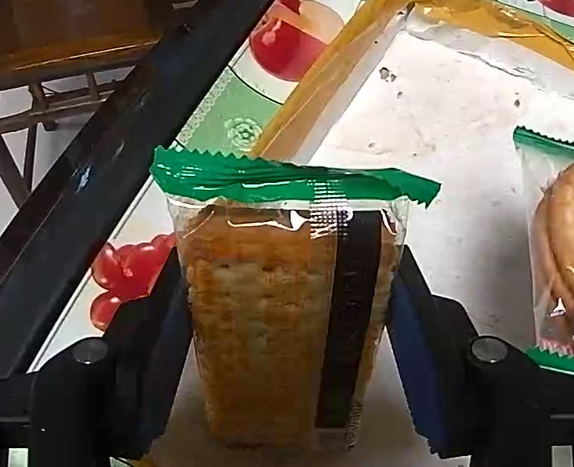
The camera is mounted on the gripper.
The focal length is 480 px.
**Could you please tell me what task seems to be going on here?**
Gripping a packaged snack

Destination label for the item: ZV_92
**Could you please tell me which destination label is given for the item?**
The destination label given for the item is ZV_92.

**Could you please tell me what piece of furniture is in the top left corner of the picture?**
A wooden chair

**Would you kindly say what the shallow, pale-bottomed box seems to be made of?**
Cardboard

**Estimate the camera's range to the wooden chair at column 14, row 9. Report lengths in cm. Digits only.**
75.1

